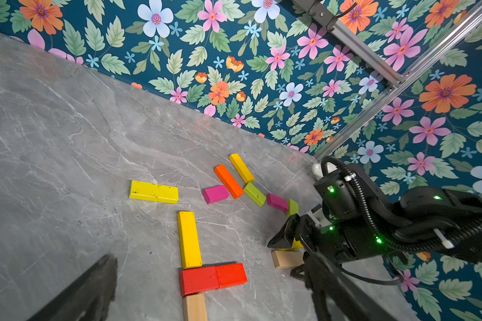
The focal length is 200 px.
(1) Measure the sideways offset of the yellow block located at <191, 257> from the jaws.
[a] 0.041 metres to the left
[b] 0.041 metres to the right
Solution: a
(2) I'm aiming for the plain wood block located at <193, 302>: left or right from here?
[a] right
[b] left
Solution: b
(3) camera to the yellow block located at <191, 257> distance pls
[a] 0.179 metres
[b] 0.320 metres
Solution: b
(4) Up or down in the image to point at the plain wood block located at <193, 302>?
[a] down
[b] up
Solution: a
